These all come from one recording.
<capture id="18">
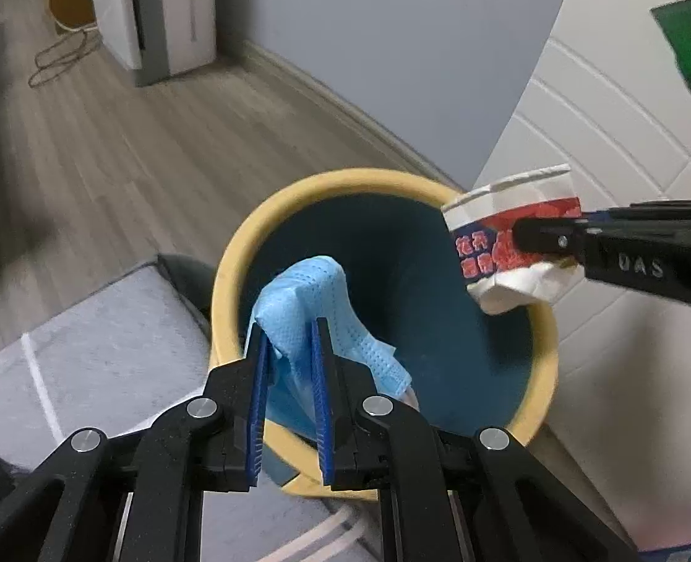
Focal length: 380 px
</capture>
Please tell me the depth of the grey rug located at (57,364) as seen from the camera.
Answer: 8.3 inches
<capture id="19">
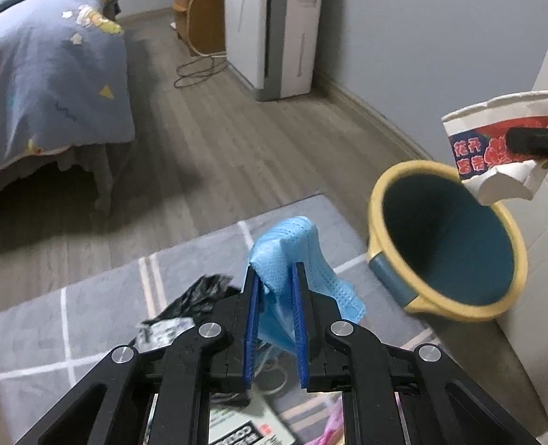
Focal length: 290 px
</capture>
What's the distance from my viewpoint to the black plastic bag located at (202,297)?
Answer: 10.0 inches
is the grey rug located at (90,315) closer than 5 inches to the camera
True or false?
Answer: False
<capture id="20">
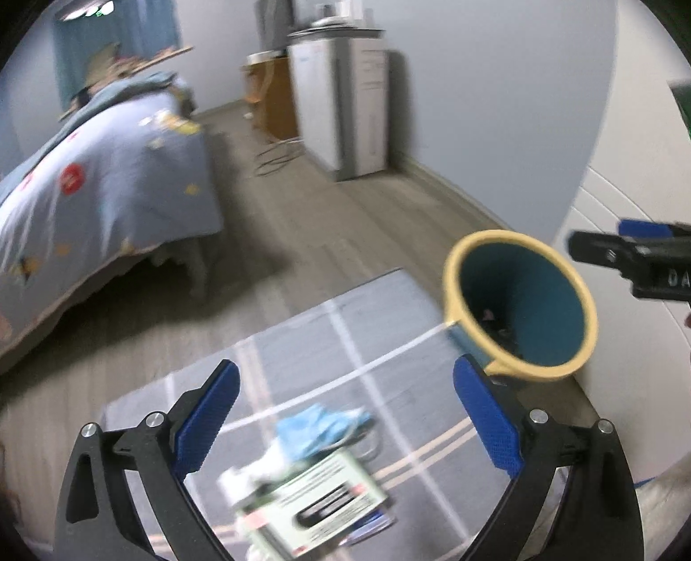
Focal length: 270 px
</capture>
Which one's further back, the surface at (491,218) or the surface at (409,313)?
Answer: The surface at (491,218)
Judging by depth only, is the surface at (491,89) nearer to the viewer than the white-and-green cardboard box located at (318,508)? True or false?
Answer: False
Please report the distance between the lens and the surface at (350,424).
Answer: 9.6 inches
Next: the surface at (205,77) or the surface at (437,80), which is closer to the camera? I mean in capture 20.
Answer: The surface at (437,80)
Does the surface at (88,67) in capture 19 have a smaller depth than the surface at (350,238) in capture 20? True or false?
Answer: True
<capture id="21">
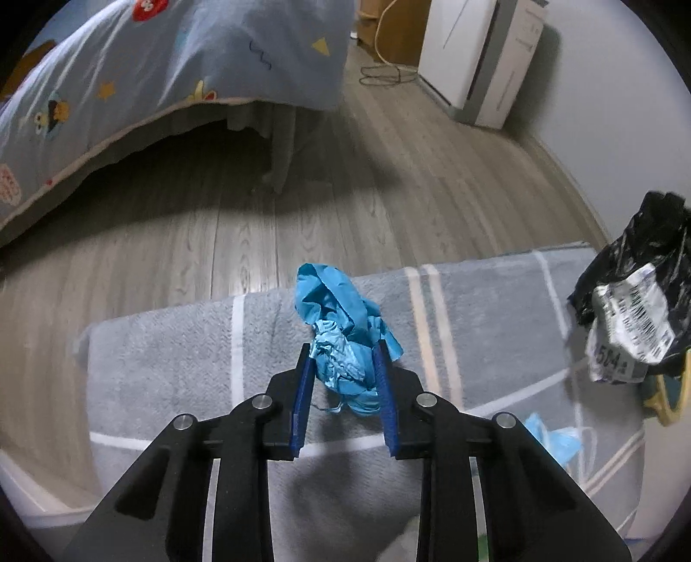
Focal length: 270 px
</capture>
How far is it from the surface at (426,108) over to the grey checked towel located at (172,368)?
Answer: 38.9 inches
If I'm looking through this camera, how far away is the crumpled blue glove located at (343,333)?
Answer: 4.3 inches
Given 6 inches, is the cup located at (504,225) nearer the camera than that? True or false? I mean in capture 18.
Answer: False
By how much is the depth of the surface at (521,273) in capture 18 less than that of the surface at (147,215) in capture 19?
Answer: 18.1 inches
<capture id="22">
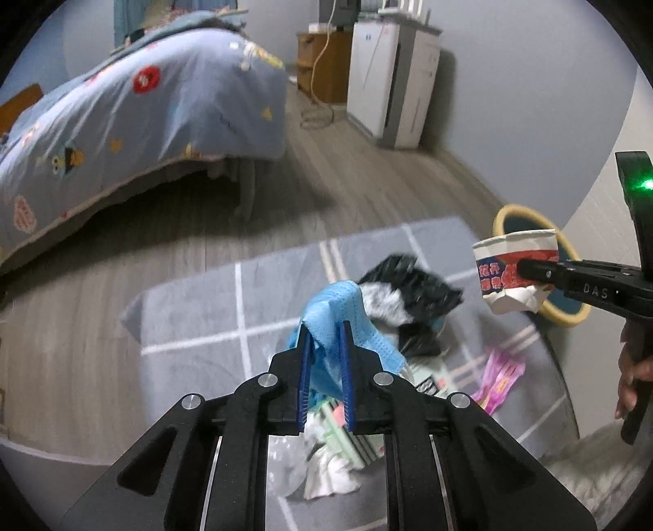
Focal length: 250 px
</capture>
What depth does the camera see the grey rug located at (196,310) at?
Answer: 10.7 inches
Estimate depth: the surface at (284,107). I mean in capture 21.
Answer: 15.6 inches
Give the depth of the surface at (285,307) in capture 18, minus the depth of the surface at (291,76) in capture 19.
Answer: -33.4 inches
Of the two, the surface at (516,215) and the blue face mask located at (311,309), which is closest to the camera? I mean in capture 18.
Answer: The blue face mask located at (311,309)
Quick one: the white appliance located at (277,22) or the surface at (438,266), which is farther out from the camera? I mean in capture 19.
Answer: The white appliance located at (277,22)
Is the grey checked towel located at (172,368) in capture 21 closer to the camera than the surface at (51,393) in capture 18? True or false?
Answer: True
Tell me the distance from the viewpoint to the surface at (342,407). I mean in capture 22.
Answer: 7.5 inches
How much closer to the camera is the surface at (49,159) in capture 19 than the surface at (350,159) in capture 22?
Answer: 15.4 inches
